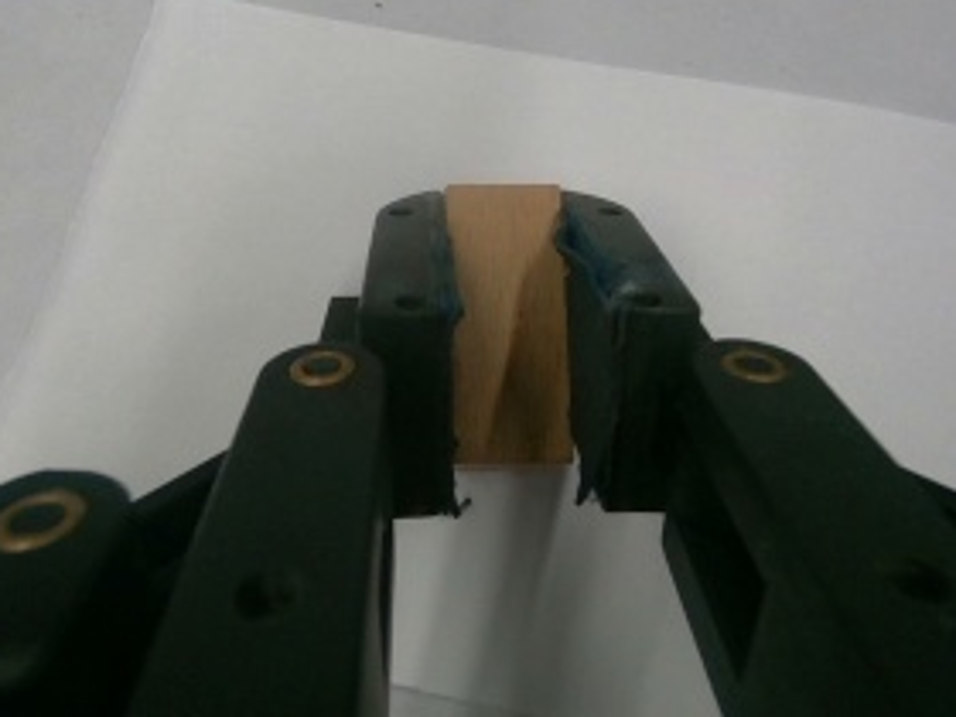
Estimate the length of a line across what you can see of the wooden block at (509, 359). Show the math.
Actual span ≈ 3.9 cm
Endpoints: (503, 187), (514, 467)
Apparent span = √((514 - 503)² + (467 - 187)²) = 280 px
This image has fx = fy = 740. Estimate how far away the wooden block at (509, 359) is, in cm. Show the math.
Distance from the camera = focal length · actual span / apparent span = 740 · 3.9 / 280 = 10.3 cm
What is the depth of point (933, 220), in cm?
11.6
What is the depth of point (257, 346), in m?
0.115
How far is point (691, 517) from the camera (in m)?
0.081
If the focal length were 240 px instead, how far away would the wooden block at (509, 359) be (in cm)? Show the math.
Distance from the camera = focal length · actual span / apparent span = 240 · 3.9 / 280 = 3.3 cm
